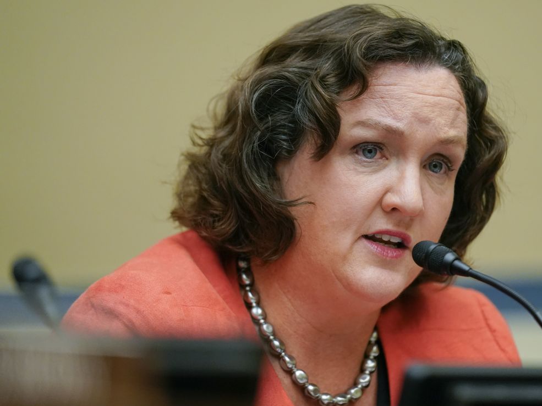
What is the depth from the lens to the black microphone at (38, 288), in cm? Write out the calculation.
Edges: (17, 257), (58, 327)
Real size parallel to the image plane: about 5.9 cm
Size in pixels = sqrt((58 - 17)^2 + (327 - 257)^2) = 81 px
Focal length: about 3820 px
Depth = focal length * real size / size in pixels = 3820 * 5.9 / 81 = 278.2 cm
